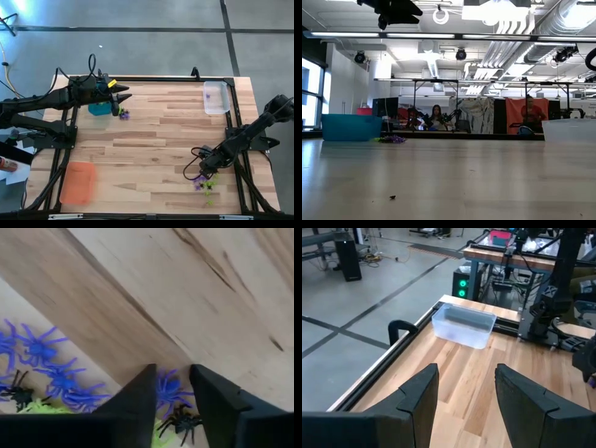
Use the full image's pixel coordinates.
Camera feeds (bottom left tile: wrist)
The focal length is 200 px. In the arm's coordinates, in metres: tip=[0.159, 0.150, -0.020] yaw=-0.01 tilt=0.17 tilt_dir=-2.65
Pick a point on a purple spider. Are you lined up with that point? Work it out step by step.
Purple spider: at (169, 388)
Going straight down, the gripper lands at: (178, 371)
Gap right in the picture ≈ -0.004 m
Gap up in the picture ≈ -0.009 m
Picture right, in the arm's axes = (cos(yaw), sin(yaw)) = (cos(-0.01), sin(-0.01)) = (1.000, -0.010)
Picture up, in the arm's axes = (-sin(yaw), cos(yaw)) = (0.010, 1.000)
Move = gap right × picture right + gap up × picture up = -0.004 × (1.000, -0.010) + (-0.009) × (0.010, 1.000) = (-0.004, -0.009) m
Goal = tip + move = (0.159, 0.150) + (-0.004, -0.009) = (0.155, 0.141) m
Length of the move = √((-0.004)² + (-0.009)²) = 0.010 m
Lined up (within 0.02 m)? 0.010 < 0.02, so yes
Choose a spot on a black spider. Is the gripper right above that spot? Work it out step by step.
Black spider: at (181, 422)
Going straight down, the gripper lands at: (178, 371)
Gap right in the picture ≈ 0.003 m
Gap up in the picture ≈ -0.033 m
Picture right, in the arm's axes = (cos(yaw), sin(yaw)) = (cos(-0.01), sin(-0.01)) = (1.000, -0.010)
Picture up, in the arm's axes = (-sin(yaw), cos(yaw)) = (0.010, 1.000)
Move = gap right × picture right + gap up × picture up = 0.003 × (1.000, -0.010) + (-0.033) × (0.010, 1.000) = (0.003, -0.033) m
Goal = tip + move = (0.159, 0.150) + (0.003, -0.033) = (0.162, 0.117) m
Length of the move = √(0.003² + (-0.033)²) = 0.033 m
Lined up (within 0.02 m)? 0.033 ≥ 0.02, so no
